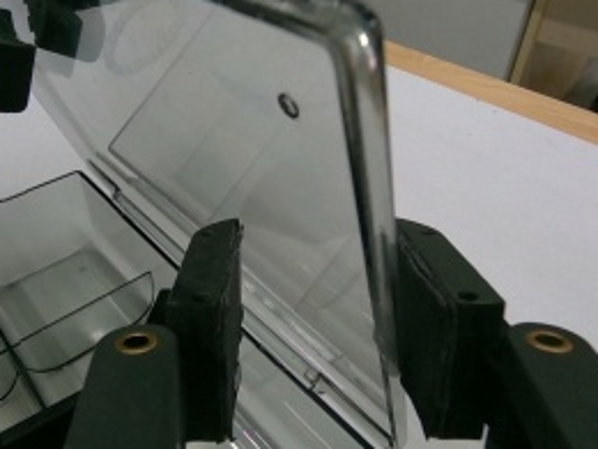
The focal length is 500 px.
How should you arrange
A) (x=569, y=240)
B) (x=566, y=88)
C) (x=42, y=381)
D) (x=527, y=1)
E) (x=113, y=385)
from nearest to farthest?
(x=113, y=385), (x=42, y=381), (x=569, y=240), (x=527, y=1), (x=566, y=88)

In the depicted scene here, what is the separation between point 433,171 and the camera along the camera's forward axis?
1.035 ft

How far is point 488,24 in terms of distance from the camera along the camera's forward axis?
1347 millimetres

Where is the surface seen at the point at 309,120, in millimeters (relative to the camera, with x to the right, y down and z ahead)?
(1, -15, 71)

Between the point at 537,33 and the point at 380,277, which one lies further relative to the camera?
the point at 537,33

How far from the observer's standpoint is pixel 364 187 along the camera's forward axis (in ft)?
0.234

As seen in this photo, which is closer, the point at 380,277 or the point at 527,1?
the point at 380,277

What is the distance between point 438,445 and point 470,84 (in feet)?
1.197

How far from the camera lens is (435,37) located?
57.35 inches

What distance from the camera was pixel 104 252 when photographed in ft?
0.806

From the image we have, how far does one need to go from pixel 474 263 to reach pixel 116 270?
177mm

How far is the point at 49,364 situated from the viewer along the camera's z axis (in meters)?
0.196

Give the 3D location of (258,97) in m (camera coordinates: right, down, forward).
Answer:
(-0.006, -0.020, 0.078)

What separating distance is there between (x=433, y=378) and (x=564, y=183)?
0.906ft

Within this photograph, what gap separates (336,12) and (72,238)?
216 mm

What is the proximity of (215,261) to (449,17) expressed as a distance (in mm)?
1501

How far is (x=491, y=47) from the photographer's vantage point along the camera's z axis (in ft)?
4.504

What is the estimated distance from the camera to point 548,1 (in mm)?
1266

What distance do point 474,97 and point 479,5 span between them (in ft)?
3.483

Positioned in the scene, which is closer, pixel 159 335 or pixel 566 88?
pixel 159 335

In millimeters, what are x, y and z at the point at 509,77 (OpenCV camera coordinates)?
(577, -406, 1409)

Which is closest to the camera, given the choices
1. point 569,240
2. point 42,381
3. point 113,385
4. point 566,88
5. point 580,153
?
point 113,385

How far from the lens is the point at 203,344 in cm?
7.2
